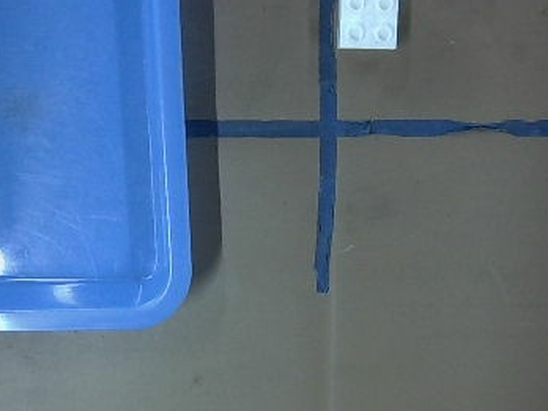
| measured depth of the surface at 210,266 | 0.456 m |
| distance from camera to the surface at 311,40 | 0.431 m |
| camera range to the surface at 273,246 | 0.453 m |
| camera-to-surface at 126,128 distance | 0.442 m |
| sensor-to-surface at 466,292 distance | 0.454 m |
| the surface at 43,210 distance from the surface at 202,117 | 0.113 m |
